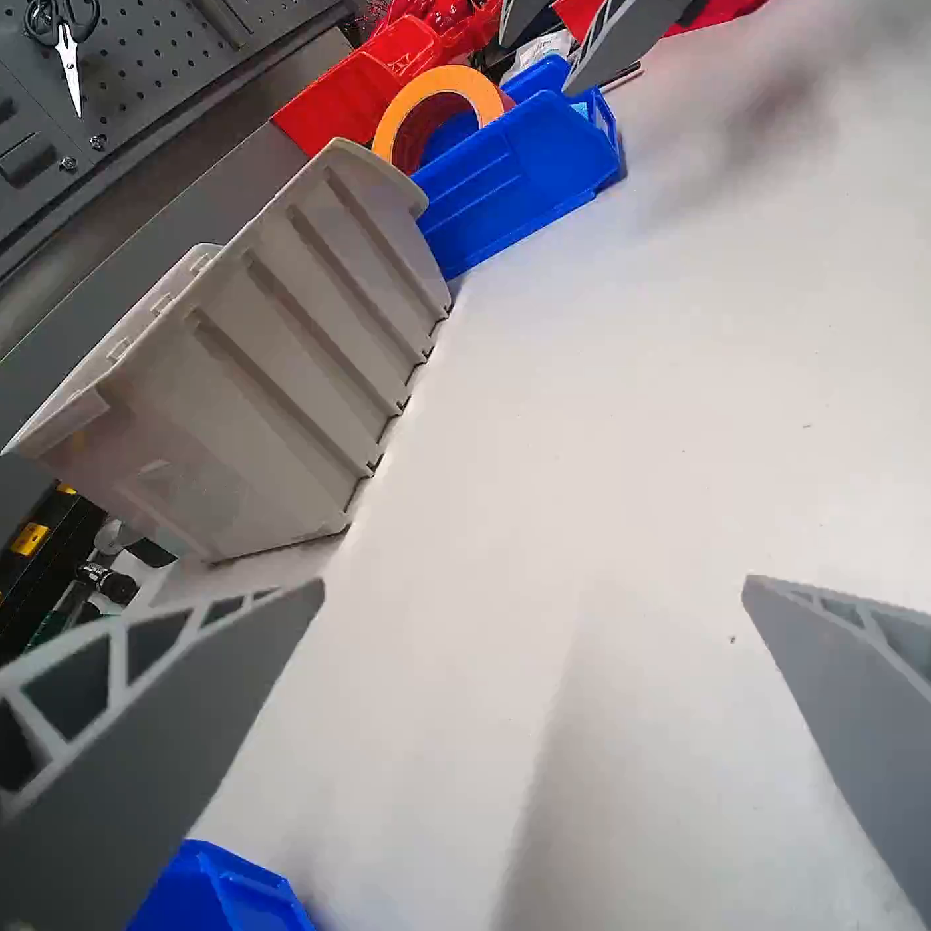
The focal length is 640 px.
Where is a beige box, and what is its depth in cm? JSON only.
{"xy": [251, 386], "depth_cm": 27.8}
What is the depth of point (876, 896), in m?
0.105
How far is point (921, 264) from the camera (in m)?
0.212
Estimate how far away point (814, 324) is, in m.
0.222
